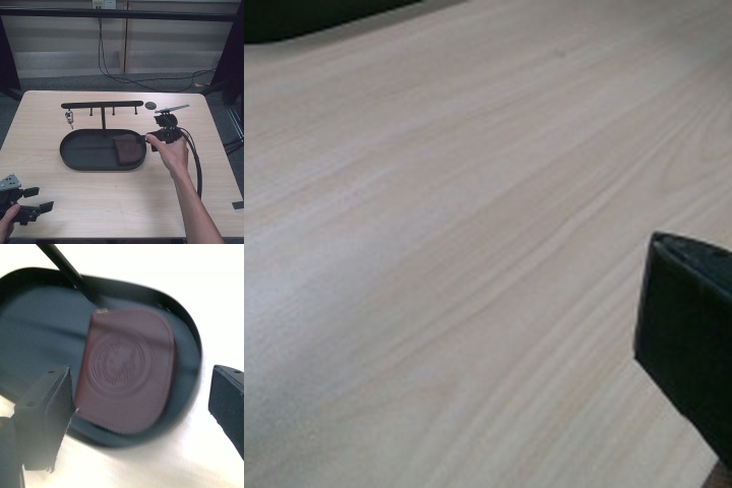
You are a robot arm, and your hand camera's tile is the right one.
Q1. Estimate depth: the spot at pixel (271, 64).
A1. 7.7in

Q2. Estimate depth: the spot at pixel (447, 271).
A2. 7.2in

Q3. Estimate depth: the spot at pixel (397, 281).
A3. 6.8in

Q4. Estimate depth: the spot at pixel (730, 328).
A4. 3.4in

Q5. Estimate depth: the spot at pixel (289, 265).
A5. 6.2in

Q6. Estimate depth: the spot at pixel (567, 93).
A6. 10.5in

